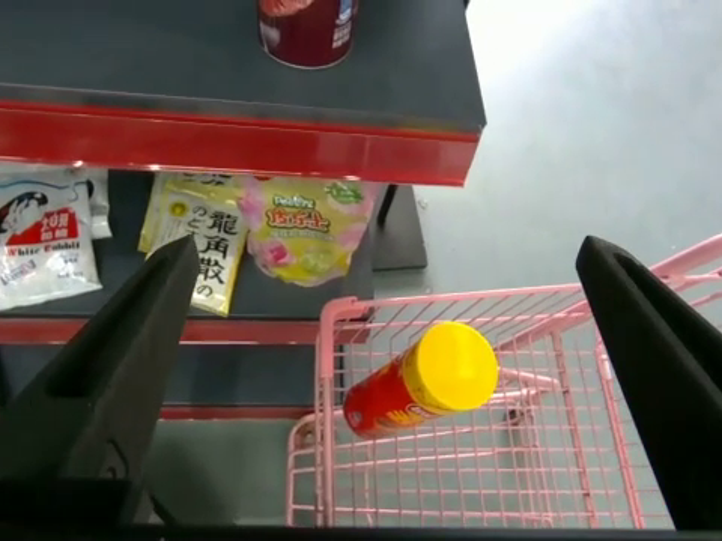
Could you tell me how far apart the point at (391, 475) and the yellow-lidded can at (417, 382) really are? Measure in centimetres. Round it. 78
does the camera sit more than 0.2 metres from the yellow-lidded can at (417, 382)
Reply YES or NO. YES.
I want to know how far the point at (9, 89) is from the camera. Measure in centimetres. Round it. 29
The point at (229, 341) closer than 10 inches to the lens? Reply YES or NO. NO.
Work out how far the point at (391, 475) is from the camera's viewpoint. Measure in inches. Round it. 42
